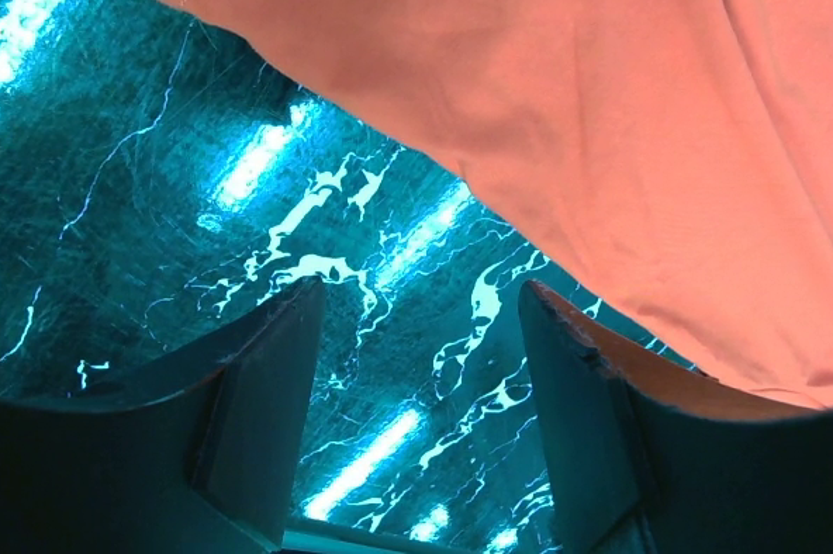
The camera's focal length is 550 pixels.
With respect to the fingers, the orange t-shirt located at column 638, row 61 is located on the right.
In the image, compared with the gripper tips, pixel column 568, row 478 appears lower.
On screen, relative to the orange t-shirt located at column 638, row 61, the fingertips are lower.
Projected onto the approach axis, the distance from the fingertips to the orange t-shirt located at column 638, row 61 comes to 0.10 meters.
